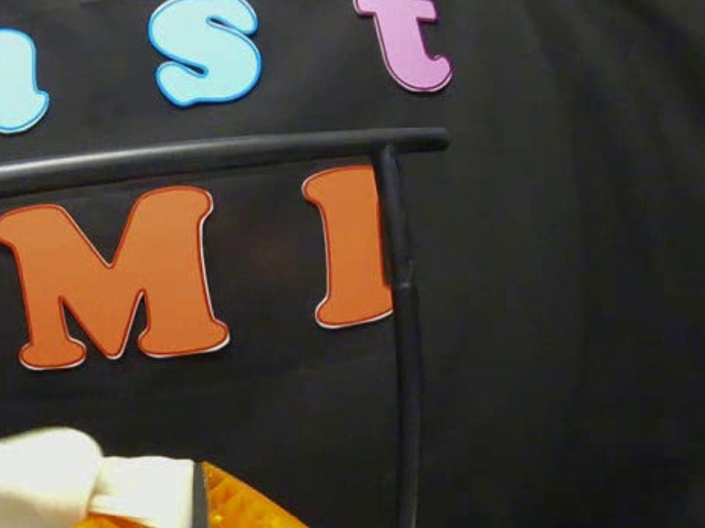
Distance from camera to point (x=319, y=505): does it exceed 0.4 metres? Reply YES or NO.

YES

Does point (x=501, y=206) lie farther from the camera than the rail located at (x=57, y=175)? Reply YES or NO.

YES

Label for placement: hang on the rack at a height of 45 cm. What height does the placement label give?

45 cm

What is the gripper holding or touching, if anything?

It doesn't appear to be holding or touching anything in view.

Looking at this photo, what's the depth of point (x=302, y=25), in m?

0.854 metres

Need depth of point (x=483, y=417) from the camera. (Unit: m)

1.018 metres

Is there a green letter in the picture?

No, there isn't.

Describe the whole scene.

Colourful cut-out letters in light blue, pink and orange are set against a dark, fabric-like backdrop. A dark horizontal bar and a dark upright bar cross in front of it. A white and orange object pokes in at the bottom left.

